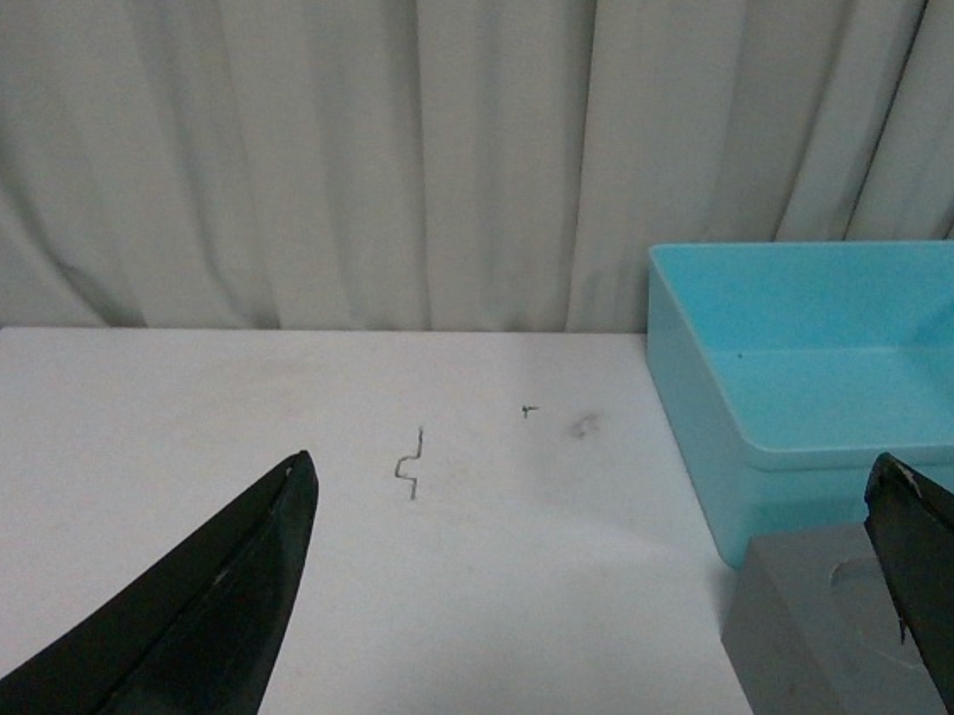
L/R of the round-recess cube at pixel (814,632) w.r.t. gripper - Right
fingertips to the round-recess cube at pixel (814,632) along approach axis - 9.2 centimeters
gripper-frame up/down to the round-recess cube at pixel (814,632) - Down: 17.5 centimeters
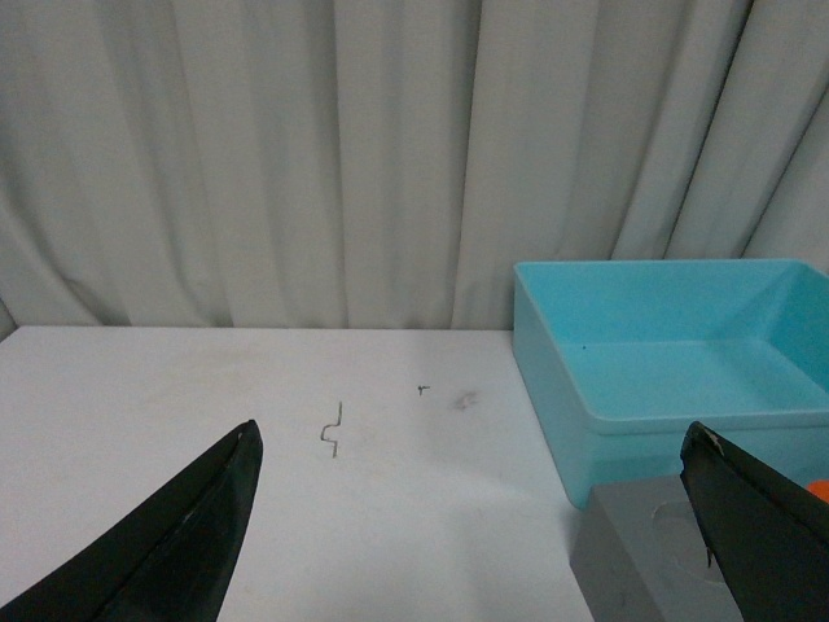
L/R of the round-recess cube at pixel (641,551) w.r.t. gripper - Right
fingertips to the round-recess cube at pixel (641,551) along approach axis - 9.8 centimeters
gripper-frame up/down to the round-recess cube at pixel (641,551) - Down: 17.6 centimeters
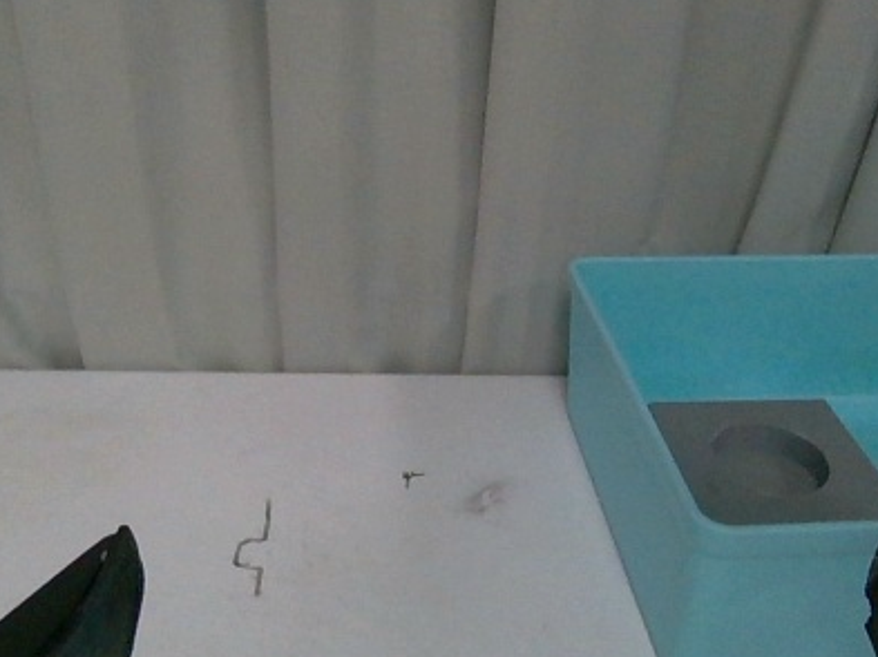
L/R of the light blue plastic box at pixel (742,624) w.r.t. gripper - Right
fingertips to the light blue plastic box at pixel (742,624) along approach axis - 18.3 centimeters
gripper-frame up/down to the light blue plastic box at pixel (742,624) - Down: 20.9 centimeters
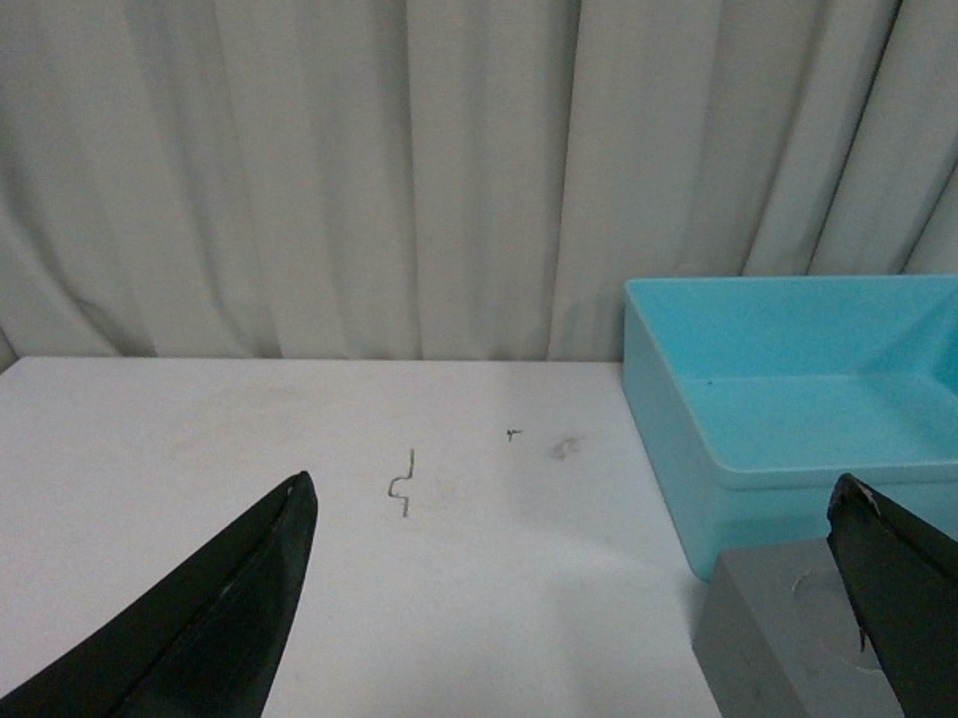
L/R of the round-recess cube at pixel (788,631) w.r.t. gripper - Right
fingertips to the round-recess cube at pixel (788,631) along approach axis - 9.8 centimeters
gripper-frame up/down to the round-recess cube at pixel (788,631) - Down: 17.6 centimeters
